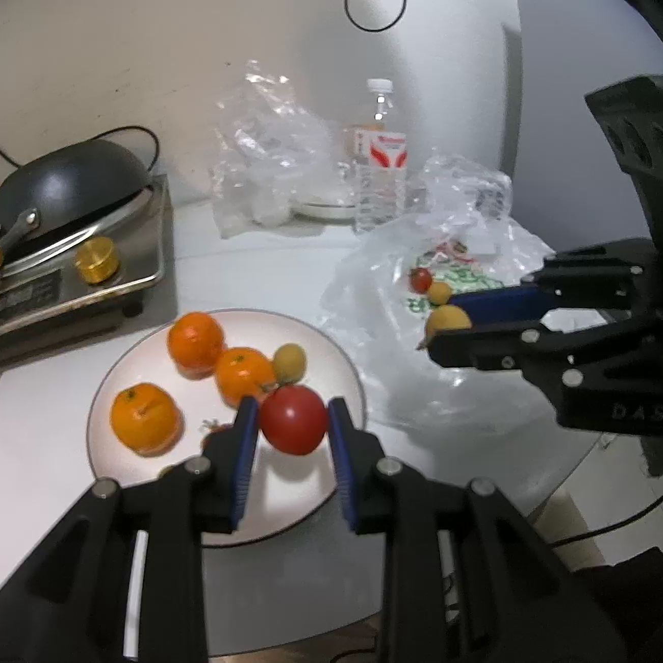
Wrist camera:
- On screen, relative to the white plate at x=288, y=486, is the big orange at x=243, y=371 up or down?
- up
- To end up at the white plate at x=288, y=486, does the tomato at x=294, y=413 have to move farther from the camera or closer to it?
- farther
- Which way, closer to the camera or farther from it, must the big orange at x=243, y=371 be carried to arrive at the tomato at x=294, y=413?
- closer
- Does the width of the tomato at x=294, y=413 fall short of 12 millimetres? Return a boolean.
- false
